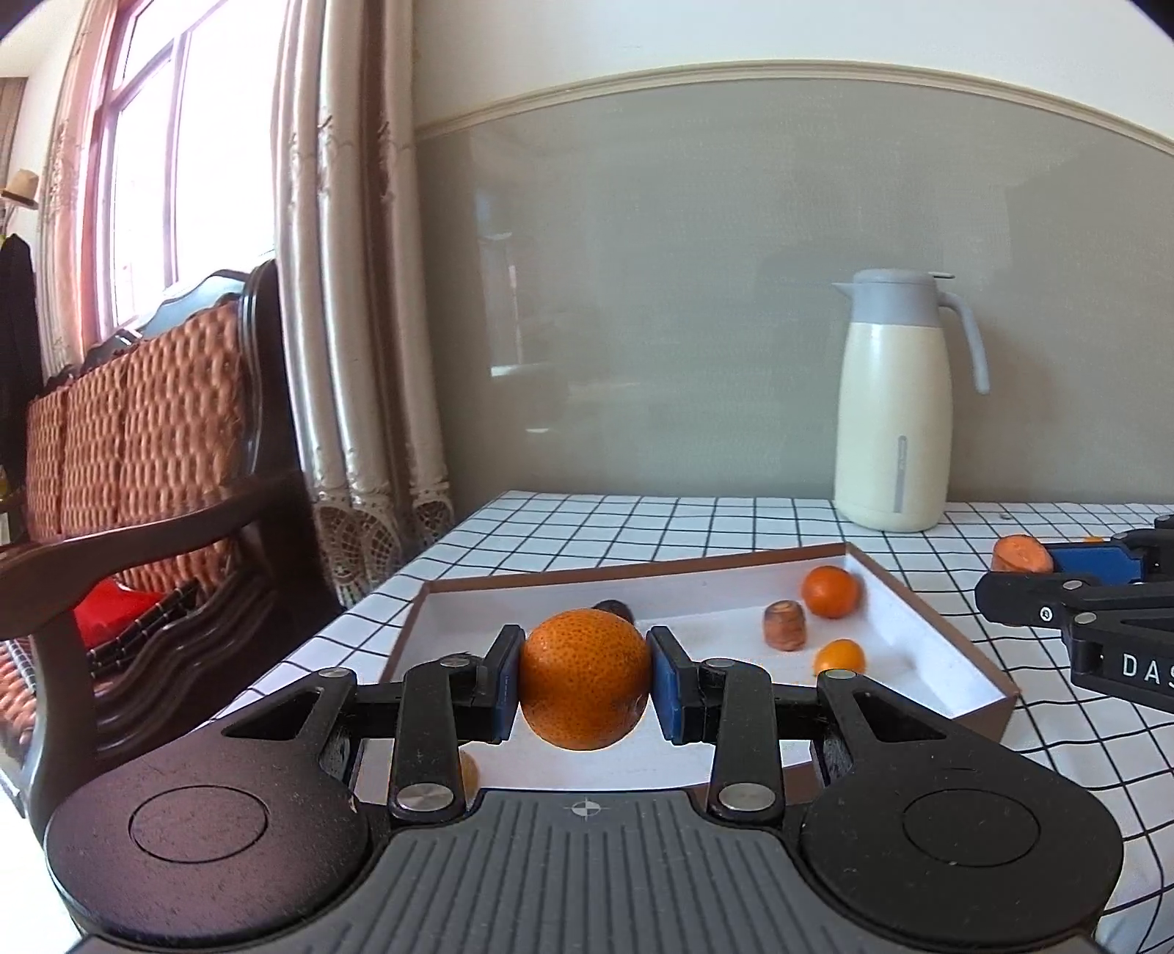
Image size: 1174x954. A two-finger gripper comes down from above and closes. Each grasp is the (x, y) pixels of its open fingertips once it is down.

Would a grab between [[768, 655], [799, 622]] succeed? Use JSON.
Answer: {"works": true}

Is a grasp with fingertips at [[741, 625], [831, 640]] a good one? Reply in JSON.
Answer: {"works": true}

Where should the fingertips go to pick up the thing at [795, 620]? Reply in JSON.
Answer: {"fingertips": [[736, 630], [832, 642]]}

